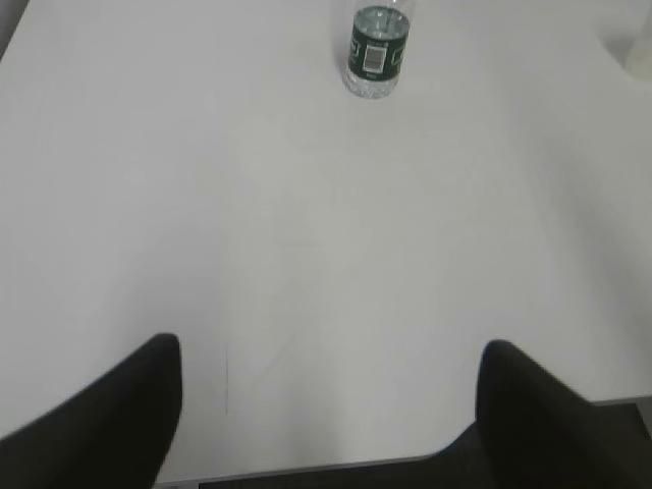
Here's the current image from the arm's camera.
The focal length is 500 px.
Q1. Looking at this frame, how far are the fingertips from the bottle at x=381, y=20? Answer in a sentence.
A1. Right now, the bottle at x=381, y=20 is 44.9 cm from the gripper tips.

